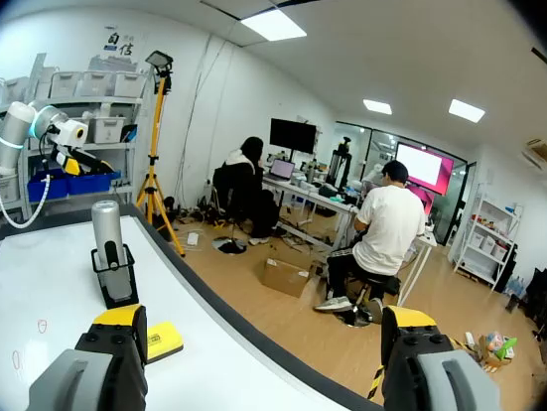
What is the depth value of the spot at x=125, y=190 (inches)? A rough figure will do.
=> 62 in
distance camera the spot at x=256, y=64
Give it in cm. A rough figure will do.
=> 292 cm
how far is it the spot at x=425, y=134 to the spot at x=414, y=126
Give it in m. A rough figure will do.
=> 0.44 m
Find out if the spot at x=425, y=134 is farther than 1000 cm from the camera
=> no
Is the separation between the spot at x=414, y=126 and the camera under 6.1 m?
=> yes
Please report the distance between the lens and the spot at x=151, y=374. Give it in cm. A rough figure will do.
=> 18 cm
